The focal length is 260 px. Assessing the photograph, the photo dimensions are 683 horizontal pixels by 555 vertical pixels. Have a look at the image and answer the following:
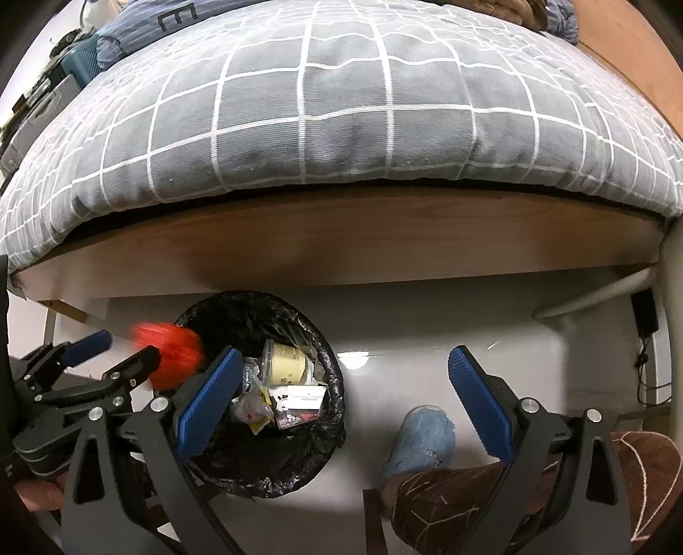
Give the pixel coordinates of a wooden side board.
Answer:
[342, 239]

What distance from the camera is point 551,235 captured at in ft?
0.75

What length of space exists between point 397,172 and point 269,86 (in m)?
0.09

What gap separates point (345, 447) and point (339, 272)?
0.40 meters

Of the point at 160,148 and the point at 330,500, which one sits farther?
the point at 330,500

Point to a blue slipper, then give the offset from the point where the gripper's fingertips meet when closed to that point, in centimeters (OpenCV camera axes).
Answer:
[421, 440], offset (14.4, 28.5, 30.8)

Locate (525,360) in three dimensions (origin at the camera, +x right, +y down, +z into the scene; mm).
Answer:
(432, 200, 513)

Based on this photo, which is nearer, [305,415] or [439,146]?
[439,146]

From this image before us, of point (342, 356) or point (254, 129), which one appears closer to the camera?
point (254, 129)

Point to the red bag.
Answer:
[171,354]

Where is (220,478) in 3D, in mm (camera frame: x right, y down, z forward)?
(-165, 259, 235)

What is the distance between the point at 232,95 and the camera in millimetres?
110

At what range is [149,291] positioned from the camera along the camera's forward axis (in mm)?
327

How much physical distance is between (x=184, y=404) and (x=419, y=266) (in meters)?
0.27

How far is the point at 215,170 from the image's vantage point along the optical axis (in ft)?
0.41

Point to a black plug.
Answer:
(647, 312)

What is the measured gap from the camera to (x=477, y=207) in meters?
0.19

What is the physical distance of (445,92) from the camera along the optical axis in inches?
4.39

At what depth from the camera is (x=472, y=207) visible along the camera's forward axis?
19.0 centimetres

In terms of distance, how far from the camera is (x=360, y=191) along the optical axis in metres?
0.18

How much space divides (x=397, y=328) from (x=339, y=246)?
35.7cm

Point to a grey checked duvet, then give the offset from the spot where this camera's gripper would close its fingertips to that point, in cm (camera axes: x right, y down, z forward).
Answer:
[342,107], offset (-0.4, -12.5, -1.3)
